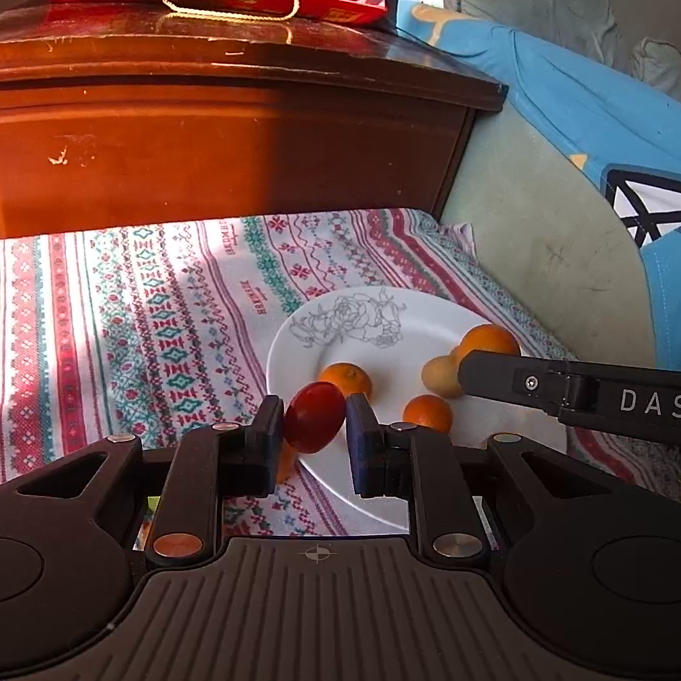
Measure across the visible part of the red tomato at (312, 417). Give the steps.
True span ~ 2.2 cm
Endpoints: (290, 444), (337, 388)
Span in the image = sqrt((337 - 290)**2 + (444 - 388)**2) = 73 px
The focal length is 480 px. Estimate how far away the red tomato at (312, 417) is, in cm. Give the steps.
Depth = focal length * true span / span in the image = 480 * 2.2 / 73 = 14.5 cm
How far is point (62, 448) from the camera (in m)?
0.219
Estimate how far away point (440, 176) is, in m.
0.484
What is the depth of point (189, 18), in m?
0.380
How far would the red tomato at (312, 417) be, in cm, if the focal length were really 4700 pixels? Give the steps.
Depth = focal length * true span / span in the image = 4700 * 2.2 / 73 = 141.6 cm
